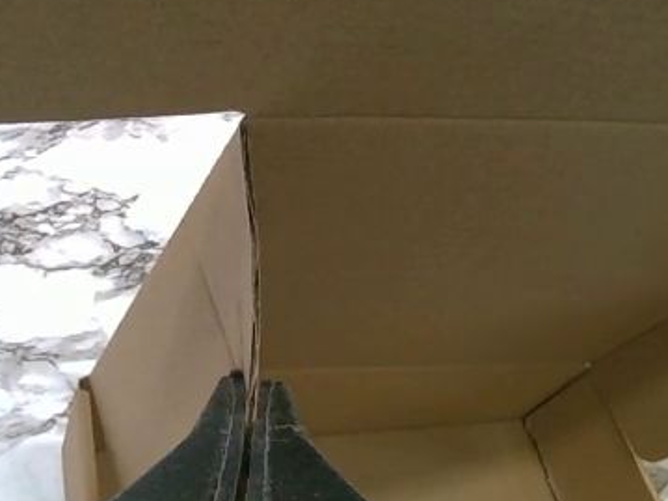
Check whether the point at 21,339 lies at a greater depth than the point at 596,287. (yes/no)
yes
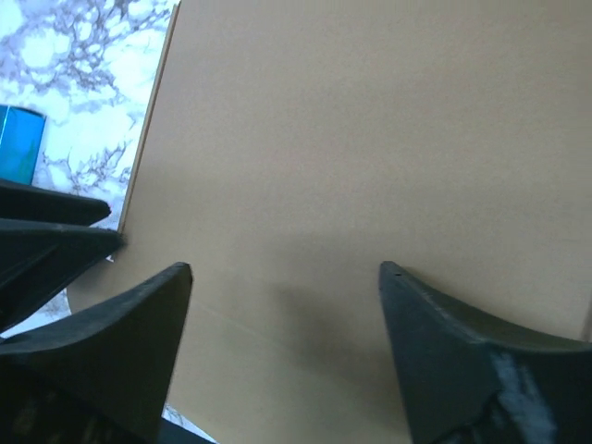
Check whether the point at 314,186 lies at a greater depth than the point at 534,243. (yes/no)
yes
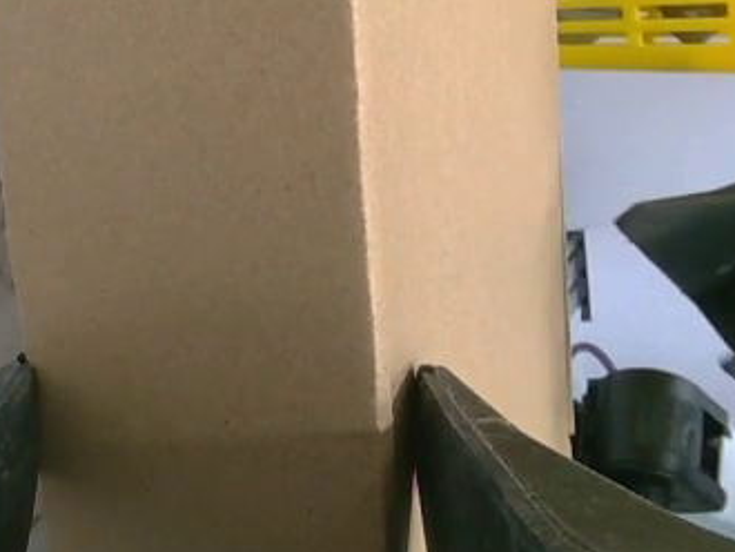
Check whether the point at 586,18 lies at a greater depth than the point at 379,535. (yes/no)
yes
